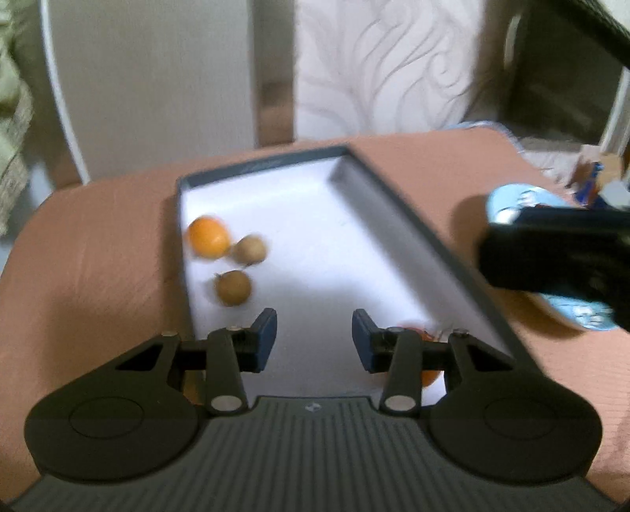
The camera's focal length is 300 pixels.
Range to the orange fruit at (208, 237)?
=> 0.210 m
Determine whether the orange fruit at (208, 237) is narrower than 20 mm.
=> No
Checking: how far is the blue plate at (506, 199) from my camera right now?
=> 0.277 m
